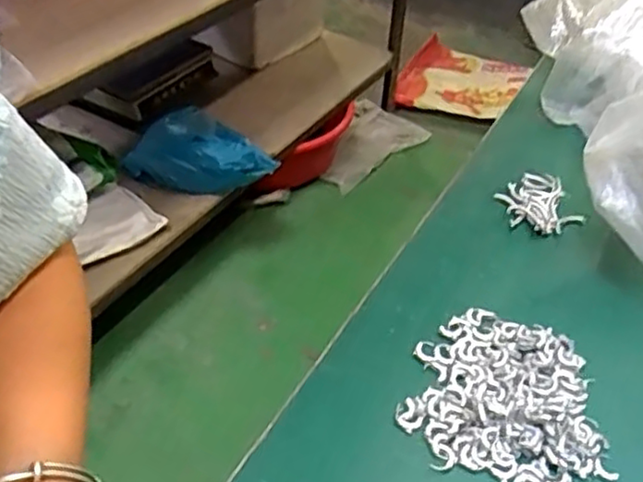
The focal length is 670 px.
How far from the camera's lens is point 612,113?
417 mm

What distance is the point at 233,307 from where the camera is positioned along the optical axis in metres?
1.372

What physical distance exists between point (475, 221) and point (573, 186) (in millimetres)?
83

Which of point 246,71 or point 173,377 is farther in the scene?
point 246,71

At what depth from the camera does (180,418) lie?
1.196m

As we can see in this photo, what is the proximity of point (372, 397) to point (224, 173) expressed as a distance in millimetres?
938

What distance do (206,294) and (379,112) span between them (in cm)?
82.6

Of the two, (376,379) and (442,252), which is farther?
(442,252)

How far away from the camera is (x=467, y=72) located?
2.084m

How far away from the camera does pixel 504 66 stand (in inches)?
78.61

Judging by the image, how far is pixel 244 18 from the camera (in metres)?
1.590

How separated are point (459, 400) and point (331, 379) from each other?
0.072 m

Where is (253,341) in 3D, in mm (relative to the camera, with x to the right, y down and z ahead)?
(-135, 199, 1333)

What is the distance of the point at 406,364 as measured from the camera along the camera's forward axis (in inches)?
15.65

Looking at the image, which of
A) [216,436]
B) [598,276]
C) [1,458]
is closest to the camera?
[1,458]

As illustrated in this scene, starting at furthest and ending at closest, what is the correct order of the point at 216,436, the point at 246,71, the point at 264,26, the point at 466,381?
the point at 246,71 > the point at 264,26 > the point at 216,436 > the point at 466,381

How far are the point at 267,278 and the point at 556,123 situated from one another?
3.073 ft

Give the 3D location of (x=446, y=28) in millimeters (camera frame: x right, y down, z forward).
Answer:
(439, -748, 2383)

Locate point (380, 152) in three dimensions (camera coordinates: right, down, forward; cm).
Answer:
(14.9, -22.5, 172.9)

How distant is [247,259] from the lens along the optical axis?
1.469 meters

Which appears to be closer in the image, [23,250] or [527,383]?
[23,250]

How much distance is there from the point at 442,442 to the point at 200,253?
1161 millimetres

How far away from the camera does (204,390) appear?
123.3 centimetres
